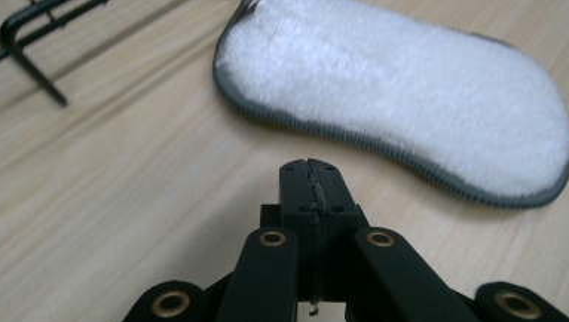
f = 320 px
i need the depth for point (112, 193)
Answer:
About 12.8 centimeters
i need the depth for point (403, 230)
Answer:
About 13.6 centimeters
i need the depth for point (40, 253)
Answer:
About 11.6 centimeters
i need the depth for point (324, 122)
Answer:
About 13.9 centimeters
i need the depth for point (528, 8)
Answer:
About 21.0 centimeters
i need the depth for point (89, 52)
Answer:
About 15.6 centimeters
